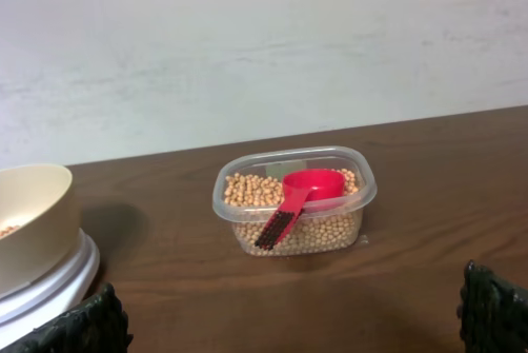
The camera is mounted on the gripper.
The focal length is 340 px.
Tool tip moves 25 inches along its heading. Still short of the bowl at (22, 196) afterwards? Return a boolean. false
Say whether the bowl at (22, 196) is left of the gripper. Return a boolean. true
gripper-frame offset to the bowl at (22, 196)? left 11.5 inches, down 3.7 inches and forward 10.4 inches
